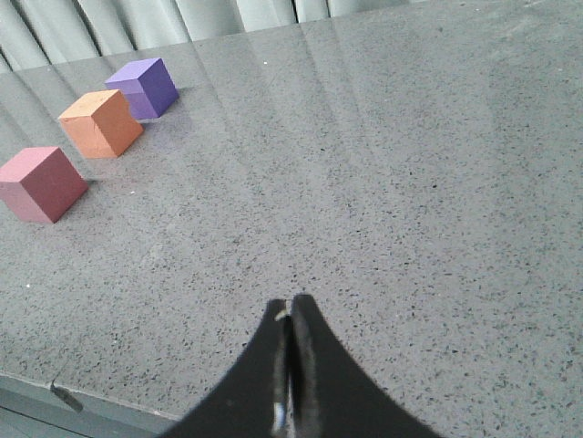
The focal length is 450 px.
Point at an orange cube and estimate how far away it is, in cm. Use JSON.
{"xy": [97, 122], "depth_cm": 53.7}
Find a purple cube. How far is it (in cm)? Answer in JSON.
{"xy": [144, 82], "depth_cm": 59.6}
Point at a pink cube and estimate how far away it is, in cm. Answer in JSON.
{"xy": [41, 184], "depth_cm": 47.1}
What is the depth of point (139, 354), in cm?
31.8
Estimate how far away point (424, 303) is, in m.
0.28
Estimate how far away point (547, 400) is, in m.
0.22
